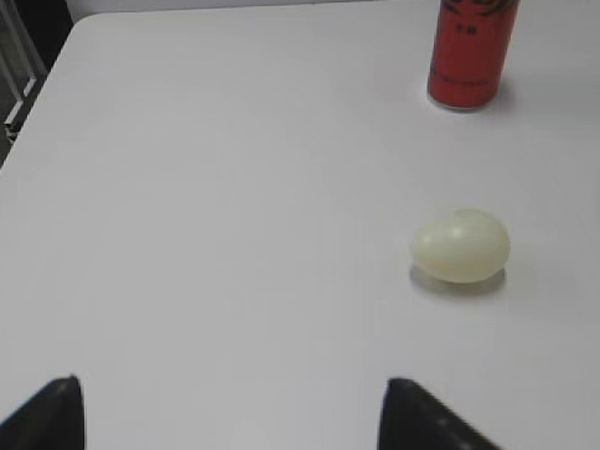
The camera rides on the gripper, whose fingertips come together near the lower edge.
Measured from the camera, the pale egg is 34.8 centimeters away.
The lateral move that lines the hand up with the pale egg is 13.4 centimeters right.
